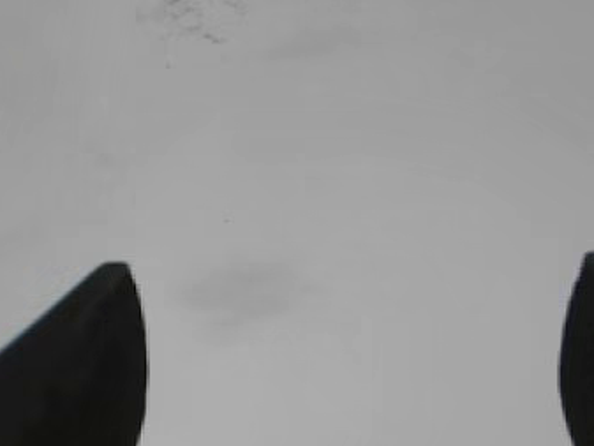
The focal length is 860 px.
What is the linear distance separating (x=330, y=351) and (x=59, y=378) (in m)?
0.275

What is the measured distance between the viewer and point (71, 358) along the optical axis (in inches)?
3.70

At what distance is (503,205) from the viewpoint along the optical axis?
0.388m

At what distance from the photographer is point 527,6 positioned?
0.455 metres

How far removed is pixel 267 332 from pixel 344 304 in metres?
0.035

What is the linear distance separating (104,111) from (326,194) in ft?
0.426

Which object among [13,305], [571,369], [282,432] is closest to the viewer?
[571,369]

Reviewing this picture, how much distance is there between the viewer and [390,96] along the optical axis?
432mm

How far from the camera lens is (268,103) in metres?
0.441

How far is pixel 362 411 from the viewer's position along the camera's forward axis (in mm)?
346

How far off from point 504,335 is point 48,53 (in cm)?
29.1

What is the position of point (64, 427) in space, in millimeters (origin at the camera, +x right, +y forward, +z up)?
(-23, 93, -21)

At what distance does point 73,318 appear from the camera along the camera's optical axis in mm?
102

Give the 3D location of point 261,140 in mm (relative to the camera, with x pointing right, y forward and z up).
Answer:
(-17, 428, 41)

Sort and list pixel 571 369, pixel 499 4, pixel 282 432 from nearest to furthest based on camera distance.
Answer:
pixel 571 369 < pixel 282 432 < pixel 499 4

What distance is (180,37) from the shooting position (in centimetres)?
47.5

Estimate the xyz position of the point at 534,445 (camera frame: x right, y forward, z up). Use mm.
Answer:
(90, 329, -83)

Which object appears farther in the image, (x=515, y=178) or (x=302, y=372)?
(x=515, y=178)

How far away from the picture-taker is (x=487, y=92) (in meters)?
0.425

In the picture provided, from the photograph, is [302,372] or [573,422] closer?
[573,422]

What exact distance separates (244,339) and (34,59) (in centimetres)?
21.4

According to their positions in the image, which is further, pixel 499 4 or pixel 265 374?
pixel 499 4

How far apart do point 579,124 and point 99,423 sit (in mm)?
349
